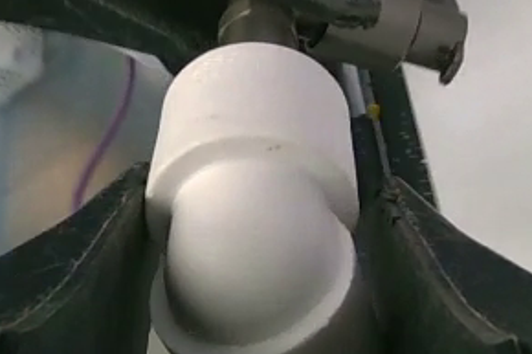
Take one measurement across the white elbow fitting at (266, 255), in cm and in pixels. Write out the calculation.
Physical span ~ 3.0 cm
Endpoints: (162, 270), (353, 244)
Apparent span = sqrt((353 - 162)**2 + (270 - 244)**2) = 193 px
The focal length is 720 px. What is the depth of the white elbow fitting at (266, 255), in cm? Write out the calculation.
Distance = focal length * physical span / apparent span = 720 * 3.0 / 193 = 11.2 cm
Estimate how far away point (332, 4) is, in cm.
16.6
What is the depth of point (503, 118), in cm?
44.9
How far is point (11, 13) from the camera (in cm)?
18.7
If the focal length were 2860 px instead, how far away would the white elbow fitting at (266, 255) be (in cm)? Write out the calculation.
Distance = focal length * physical span / apparent span = 2860 * 3.0 / 193 = 44.5 cm
